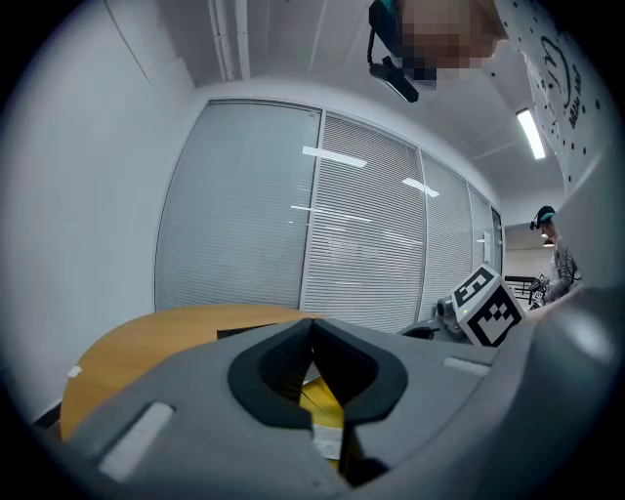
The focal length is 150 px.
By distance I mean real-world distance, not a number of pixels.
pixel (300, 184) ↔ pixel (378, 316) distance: 119.4 centimeters
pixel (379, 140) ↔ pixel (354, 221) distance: 92.6 centimeters
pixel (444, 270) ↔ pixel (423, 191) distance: 86.4 centimeters
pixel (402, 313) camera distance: 112.1 centimeters
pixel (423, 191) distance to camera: 123.8 centimeters
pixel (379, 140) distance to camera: 117.0 centimeters
